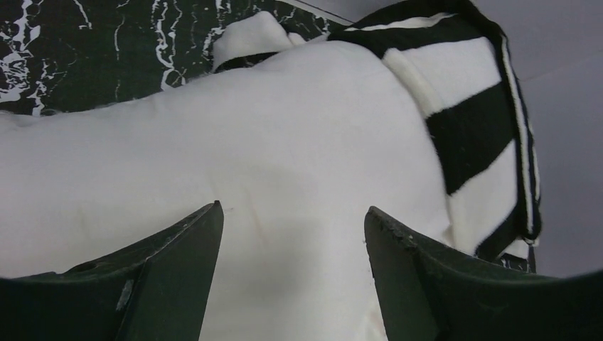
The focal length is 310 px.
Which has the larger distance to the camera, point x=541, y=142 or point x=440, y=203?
point x=541, y=142
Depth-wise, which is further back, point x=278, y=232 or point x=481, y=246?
point x=481, y=246
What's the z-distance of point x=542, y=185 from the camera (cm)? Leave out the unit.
64.3
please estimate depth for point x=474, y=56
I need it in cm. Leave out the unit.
33.5
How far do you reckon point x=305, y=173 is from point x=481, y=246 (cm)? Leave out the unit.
18.9
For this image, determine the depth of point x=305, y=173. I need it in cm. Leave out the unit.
19.2
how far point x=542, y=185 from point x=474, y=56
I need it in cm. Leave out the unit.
47.4
